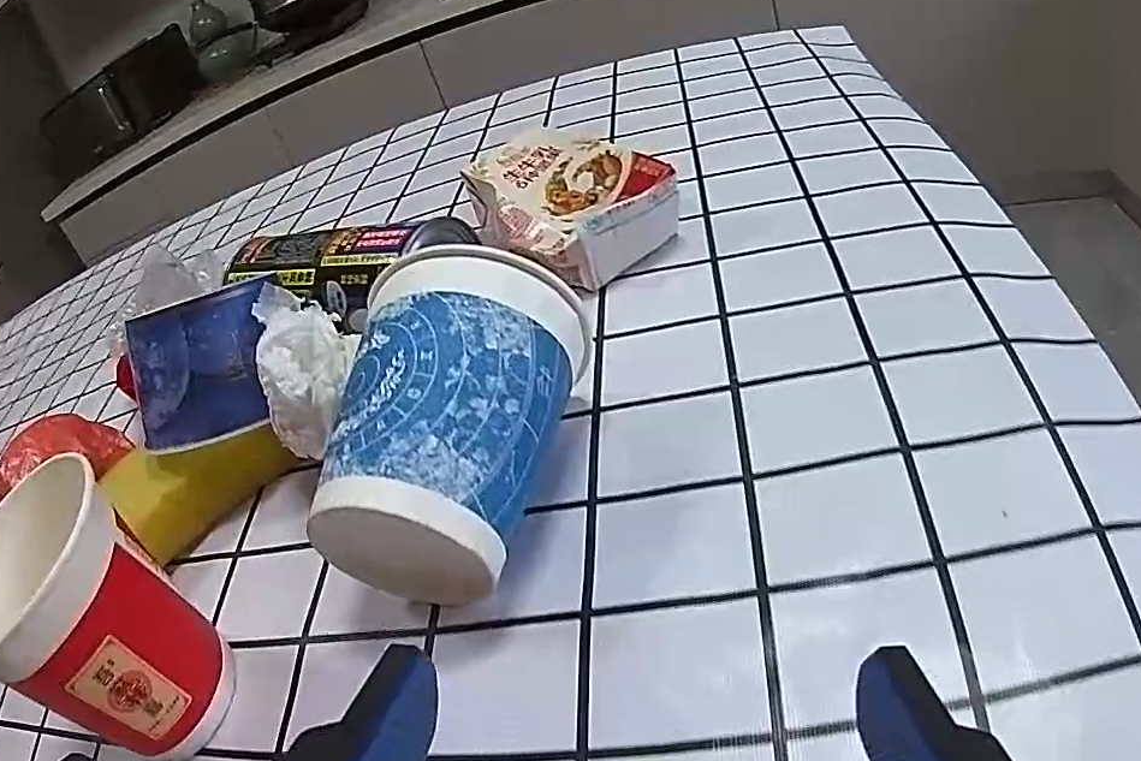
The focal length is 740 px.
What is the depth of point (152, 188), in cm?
162.3
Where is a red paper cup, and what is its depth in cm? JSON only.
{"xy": [58, 604], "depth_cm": 13.3}
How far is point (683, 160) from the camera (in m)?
0.359
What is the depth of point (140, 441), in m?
0.319
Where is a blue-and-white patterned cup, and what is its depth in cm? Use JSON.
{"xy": [471, 355], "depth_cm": 18.6}
